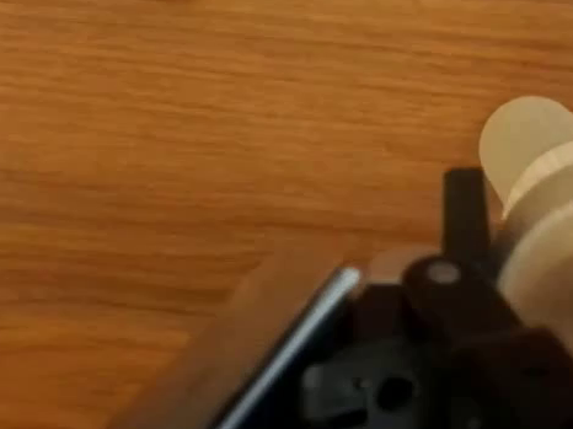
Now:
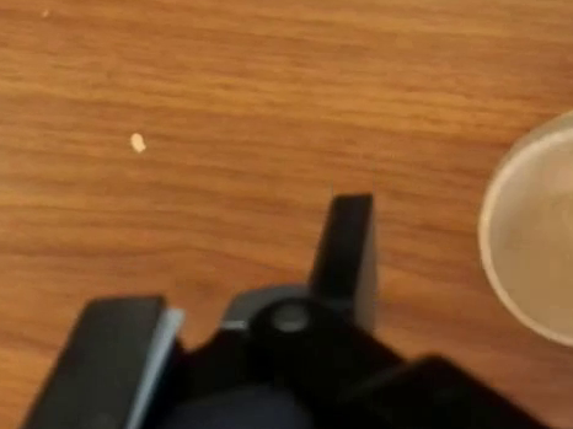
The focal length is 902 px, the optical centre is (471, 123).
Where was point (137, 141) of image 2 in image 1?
out of view
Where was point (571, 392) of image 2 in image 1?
out of view
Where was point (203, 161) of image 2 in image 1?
out of view
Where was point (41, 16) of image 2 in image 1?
out of view
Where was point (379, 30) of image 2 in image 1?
out of view
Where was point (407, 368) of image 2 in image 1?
on the gripper
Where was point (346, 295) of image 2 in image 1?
on the gripper
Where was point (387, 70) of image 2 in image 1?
out of view
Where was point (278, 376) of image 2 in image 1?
on the gripper
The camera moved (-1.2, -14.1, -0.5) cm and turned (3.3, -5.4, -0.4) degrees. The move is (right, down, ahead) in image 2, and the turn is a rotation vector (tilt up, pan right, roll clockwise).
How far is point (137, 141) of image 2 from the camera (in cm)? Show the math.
Same point in image 1: out of view, so can't triangulate
Depth by eye ≈ 28.0 cm
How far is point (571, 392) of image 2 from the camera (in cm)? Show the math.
Same point in image 1: out of view, so can't triangulate
Depth by eye ≈ 26.9 cm
